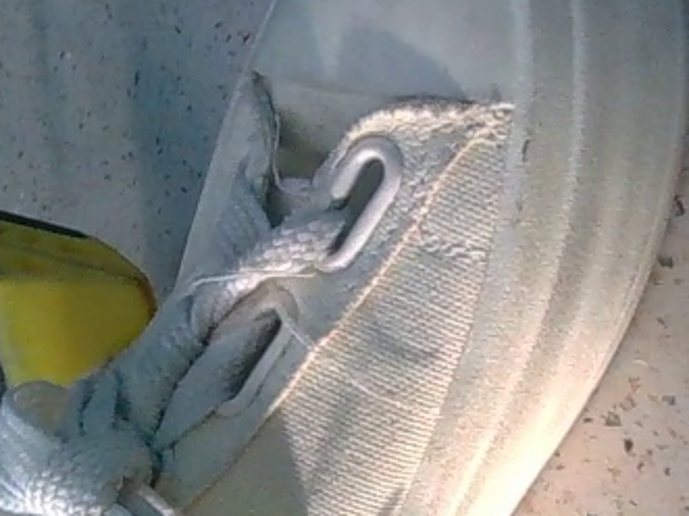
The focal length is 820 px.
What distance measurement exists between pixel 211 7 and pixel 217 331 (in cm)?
15.5

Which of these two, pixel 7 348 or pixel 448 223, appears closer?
pixel 448 223

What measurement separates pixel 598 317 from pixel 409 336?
0.120 ft

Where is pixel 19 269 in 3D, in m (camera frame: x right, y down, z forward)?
(-0.079, 0.003, 0.201)

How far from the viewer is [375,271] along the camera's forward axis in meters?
0.133

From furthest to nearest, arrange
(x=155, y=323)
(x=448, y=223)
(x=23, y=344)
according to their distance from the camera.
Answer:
(x=23, y=344), (x=155, y=323), (x=448, y=223)

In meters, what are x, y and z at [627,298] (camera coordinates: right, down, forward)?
(0.052, 0.008, 0.147)

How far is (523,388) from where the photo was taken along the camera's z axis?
0.448 ft

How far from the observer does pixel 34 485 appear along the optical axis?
0.136 meters

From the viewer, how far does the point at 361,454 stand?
133 mm

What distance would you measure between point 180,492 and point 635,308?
3.54 inches

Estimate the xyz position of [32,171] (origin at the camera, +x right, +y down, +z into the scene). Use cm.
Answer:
(-13.1, -3.6, 35.1)

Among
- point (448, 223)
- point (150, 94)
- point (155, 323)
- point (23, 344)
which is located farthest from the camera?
point (150, 94)

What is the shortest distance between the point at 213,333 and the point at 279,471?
28 mm

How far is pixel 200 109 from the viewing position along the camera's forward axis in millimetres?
266

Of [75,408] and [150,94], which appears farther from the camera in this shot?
[150,94]

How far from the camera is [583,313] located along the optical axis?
14.0cm

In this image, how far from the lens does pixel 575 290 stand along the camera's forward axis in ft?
0.445

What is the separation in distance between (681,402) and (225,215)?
3.61 inches

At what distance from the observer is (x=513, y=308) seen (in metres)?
0.130

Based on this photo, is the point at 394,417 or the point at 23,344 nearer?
the point at 394,417

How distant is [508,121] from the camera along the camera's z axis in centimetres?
12.9

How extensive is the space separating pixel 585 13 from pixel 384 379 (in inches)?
2.60
